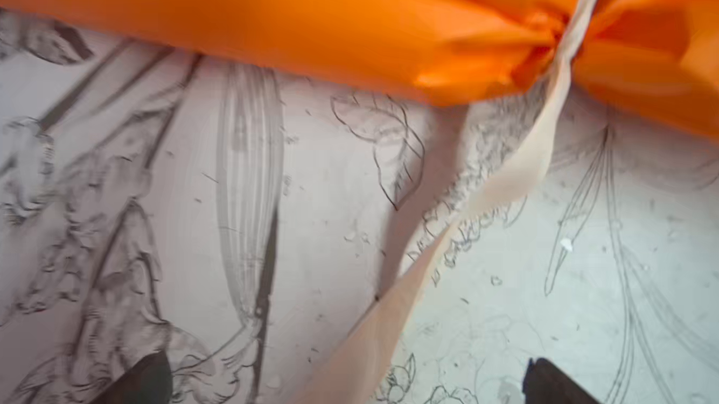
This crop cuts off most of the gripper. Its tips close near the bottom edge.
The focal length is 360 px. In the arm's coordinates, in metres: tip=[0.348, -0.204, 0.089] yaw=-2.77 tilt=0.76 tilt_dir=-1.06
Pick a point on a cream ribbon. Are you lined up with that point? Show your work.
Cream ribbon: pixel (406, 293)
Spot straight below the gripper: (361, 341)
Gap right in the image ≈ 0.022 m
Gap up in the image ≈ 0.020 m
Image right, in the arm's axes = (cos(yaw), sin(yaw)) = (cos(-2.77), sin(-2.77)) = (-0.932, -0.363)
Image up, in the arm's axes = (-sin(yaw), cos(yaw)) = (0.363, -0.932)
Move = gap right · image right + gap up · image up = 0.022 · (-0.932, -0.363) + 0.020 · (0.363, -0.932) = (-0.013, -0.027) m
New position = tip + move = (0.348, -0.204) + (-0.013, -0.027) = (0.335, -0.231) m
Length of the move = √((-0.013)² + (-0.027)²) = 0.030 m
Lined up (within 0.02 m)? 0.030 ≥ 0.02, so no
